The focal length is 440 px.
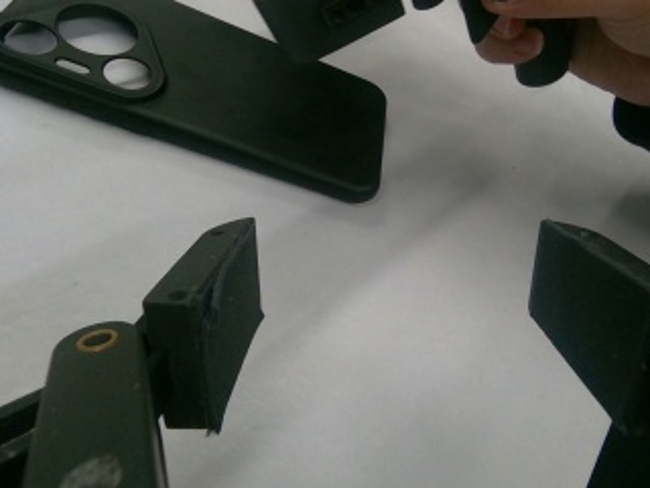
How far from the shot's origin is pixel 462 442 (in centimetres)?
16.7

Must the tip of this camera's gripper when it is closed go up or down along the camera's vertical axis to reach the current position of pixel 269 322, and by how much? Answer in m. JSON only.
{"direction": "down", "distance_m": 0.027}

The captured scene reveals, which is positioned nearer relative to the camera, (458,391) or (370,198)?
(458,391)

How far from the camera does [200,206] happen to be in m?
0.177

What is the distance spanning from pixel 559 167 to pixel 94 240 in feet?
0.871

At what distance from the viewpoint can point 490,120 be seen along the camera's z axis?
275 mm

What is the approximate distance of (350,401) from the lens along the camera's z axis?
6.32 inches

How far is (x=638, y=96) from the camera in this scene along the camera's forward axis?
0.630ft

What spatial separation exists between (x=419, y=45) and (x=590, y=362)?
254mm

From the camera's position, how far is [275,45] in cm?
22.1

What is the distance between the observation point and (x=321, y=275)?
0.181 m

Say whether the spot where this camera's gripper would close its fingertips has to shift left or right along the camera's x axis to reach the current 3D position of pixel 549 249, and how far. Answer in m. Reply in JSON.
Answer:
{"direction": "right", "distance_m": 0.035}

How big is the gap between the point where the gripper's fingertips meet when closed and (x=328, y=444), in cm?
7.9

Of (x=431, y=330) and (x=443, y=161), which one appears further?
(x=443, y=161)

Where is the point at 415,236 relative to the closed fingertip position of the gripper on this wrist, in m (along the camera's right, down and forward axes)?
(0.026, -0.005, 0.097)

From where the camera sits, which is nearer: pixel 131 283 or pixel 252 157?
pixel 131 283

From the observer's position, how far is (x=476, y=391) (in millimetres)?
179

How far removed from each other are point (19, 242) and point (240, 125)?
0.300 feet

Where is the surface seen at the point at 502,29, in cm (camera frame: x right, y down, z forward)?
(7.5, -9.0, 18.1)

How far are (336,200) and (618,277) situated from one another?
0.137m

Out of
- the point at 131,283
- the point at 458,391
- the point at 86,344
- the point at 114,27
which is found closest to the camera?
the point at 86,344

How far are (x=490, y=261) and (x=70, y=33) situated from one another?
0.704 feet

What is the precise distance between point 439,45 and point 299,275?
0.680 feet

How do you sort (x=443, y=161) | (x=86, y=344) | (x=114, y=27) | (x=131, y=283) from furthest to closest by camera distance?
(x=443, y=161), (x=114, y=27), (x=131, y=283), (x=86, y=344)

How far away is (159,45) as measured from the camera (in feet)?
0.642

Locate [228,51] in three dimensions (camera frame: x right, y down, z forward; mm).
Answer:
(-45, -90, 209)

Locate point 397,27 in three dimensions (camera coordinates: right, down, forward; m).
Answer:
(0.048, -0.142, 0.287)
